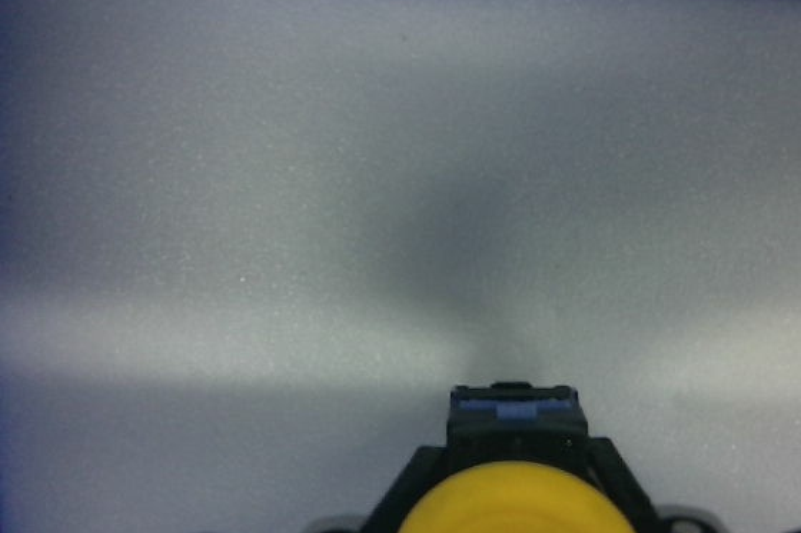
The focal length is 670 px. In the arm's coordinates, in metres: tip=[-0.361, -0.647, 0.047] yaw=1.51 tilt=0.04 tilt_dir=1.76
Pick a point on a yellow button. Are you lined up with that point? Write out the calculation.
Yellow button: pixel (501, 520)
Where the gripper would land: (501, 443)
Gap right in the picture ≈ -0.007 m
Gap up in the picture ≈ 0.019 m (measured parallel to the ground, though from here the point appears below the landing spot)
Picture right, in the arm's axes = (cos(yaw), sin(yaw)) = (cos(1.51), sin(1.51)) = (0.061, 0.998)
Picture up, in the arm's axes = (-sin(yaw), cos(yaw)) = (-0.998, 0.061)
Move = gap right · picture right + gap up · picture up = -0.007 · (0.061, 0.998) + 0.019 · (-0.998, 0.061) = (-0.019, -0.006) m
New position = tip + move = (-0.361, -0.647) + (-0.019, -0.006) = (-0.380, -0.653) m
Distance to move = √((-0.019)² + (-0.006)²) = 0.01992 m
Lined up (within 0.02 m)? 0.01992 < 0.02, so yes
